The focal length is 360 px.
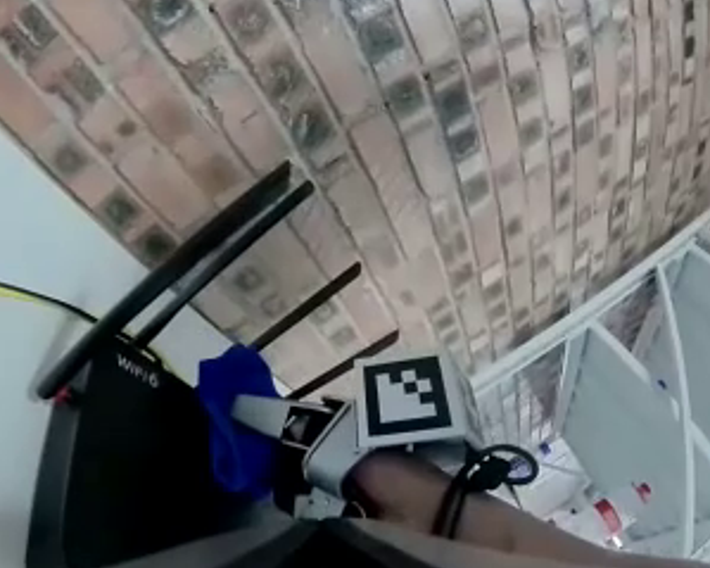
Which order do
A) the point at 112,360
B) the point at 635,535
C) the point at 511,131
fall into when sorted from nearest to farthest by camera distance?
the point at 112,360 < the point at 511,131 < the point at 635,535

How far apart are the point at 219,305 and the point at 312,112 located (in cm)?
30.5

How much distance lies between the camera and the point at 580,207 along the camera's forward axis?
71.1cm

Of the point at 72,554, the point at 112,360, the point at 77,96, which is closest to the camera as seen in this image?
the point at 72,554

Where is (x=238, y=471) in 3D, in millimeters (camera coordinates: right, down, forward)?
(-92, 149, 251)

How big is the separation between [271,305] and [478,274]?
0.410 m

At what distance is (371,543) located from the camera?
77mm

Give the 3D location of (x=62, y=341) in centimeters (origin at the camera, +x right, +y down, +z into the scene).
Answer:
(-23.7, 4.0, 23.6)

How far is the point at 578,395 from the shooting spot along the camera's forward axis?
3.816 feet

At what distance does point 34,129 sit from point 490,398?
1.239 metres

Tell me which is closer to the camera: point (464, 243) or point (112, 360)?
point (112, 360)

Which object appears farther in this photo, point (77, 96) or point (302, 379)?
point (302, 379)

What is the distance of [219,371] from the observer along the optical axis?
30.7 cm

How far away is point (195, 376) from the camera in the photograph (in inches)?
16.29

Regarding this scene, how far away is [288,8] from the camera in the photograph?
349 millimetres

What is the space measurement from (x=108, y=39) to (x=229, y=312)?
1.300 ft

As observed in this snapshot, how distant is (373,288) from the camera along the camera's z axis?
2.055ft

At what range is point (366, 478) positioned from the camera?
8.39 inches

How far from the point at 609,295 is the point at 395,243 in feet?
2.221

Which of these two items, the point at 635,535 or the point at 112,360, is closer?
the point at 112,360

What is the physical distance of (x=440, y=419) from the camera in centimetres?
20.8

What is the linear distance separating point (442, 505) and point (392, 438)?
57 millimetres

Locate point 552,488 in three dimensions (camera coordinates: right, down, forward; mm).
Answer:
(1354, 1323, 2022)
